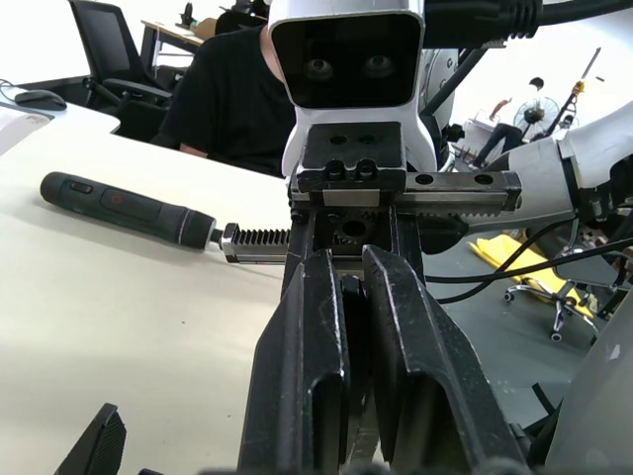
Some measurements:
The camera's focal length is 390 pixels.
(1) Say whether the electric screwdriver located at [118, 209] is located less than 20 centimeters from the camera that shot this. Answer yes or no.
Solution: No
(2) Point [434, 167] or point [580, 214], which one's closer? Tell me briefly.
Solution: It's point [434, 167].
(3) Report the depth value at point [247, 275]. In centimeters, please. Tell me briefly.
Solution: It's roughly 42.1 centimeters from the lens.
